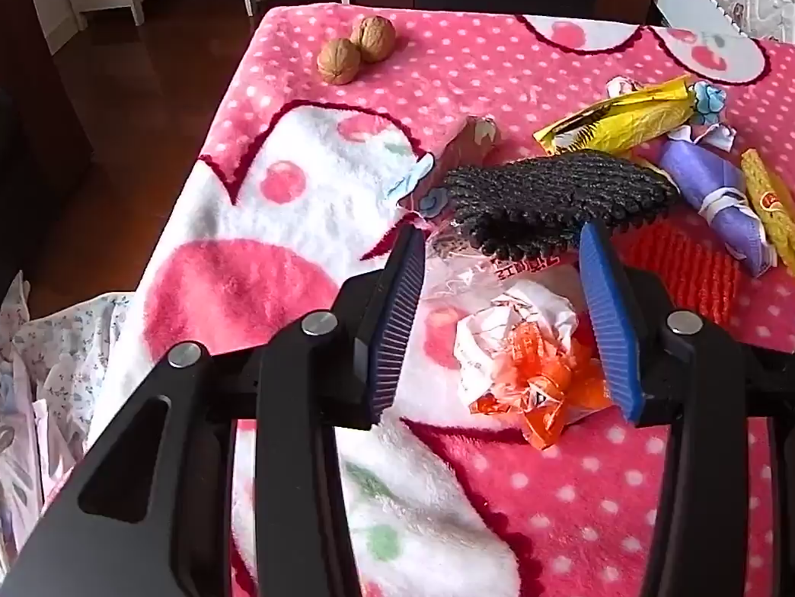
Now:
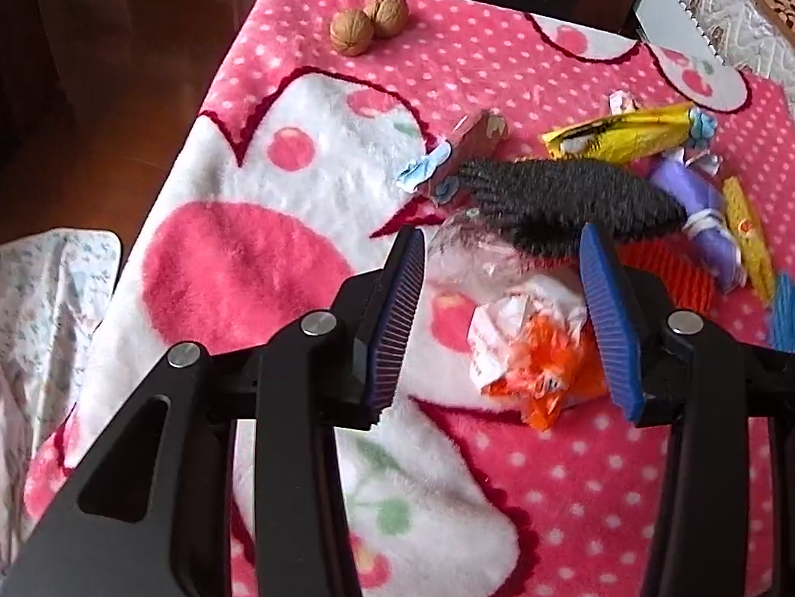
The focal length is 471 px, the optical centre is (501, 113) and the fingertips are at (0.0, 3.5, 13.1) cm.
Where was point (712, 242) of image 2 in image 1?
[731, 222]
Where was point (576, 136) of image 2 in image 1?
[568, 129]
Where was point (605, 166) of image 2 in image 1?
[597, 156]
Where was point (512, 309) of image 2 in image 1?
[495, 320]
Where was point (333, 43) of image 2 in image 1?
[322, 75]
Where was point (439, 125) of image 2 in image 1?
[431, 139]
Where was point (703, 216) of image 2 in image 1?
[719, 195]
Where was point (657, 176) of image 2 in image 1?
[666, 160]
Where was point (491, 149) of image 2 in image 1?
[481, 155]
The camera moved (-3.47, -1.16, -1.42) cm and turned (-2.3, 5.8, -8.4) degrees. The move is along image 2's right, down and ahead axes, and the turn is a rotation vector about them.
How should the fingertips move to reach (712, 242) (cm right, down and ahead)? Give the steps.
Match in image 1: (731, 222)
Lens distortion: large, but it mostly cancels out here
With the camera's turn undone = (731, 222) rotated by (2.3, -5.8, 8.4) degrees = (657, 226)
Disparity in x = 657 - 712 = -55 px
Pixels from centre = 657 - 501 = 156 px
Depth = (focal length * move right - pixels from centre * move ahead) / disparity = (471 * (-3.47) - 156 * (-1.42)) / (-55) = (-1634.37 - (-221.52)) / (-55) = -1412.85 / (-55) = 25.7 cm
Right of the camera: about 12.7 cm
Down from the camera: about 7.7 cm
Offset = (right, down, depth) - fingertips = (12.7, 7.7, 25.7) - (0.0, 3.5, 13.1) = (12.7, 4.2, 12.6) cm
Between the fingers? no
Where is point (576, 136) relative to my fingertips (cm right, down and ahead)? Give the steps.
Match in image 1: (568, 129)
Lens distortion: small
With the camera's turn undone = (568, 129) rotated by (2.3, -5.8, 8.4) degrees = (518, 116)
Disparity in x = 518 - 576 = -58 px
Pixels from centre = 518 - 501 = 17 px
Depth = (focal length * move right - pixels from centre * move ahead) / disparity = (471 * (-3.47) - 17 * (-1.42)) / (-58) = (-1634.37 - (-24.14)) / (-58) = -1610.23 / (-58) = 27.8 cm
Right of the camera = (x - centre x) * depth / focal length = (576 - 501) * 27.8 / 471 = 4.4 cm
Down from the camera = (y - centre y) * depth / focal length = (136 - 113) * 27.8 / 471 = 1.4 cm
Offset = (right, down, depth) - fingertips = (4.4, 1.4, 27.8) - (0.0, 3.5, 13.1) = (4.4, -2.1, 14.7) cm
Between the fingers? no
